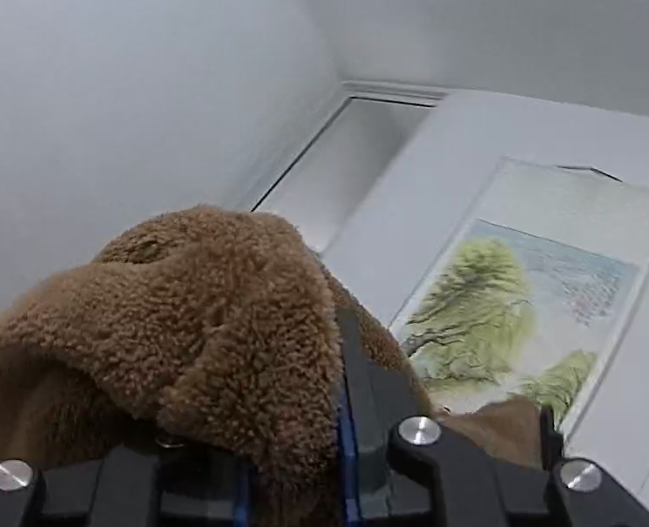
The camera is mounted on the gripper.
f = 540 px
the surface at 544,108 depth from viewpoint: 2.26 m
the surface at 334,102 depth from viewpoint: 3.03 m
the surface at 627,280 depth from viewpoint: 1.65 m
the surface at 78,34 depth from viewpoint: 1.84 m
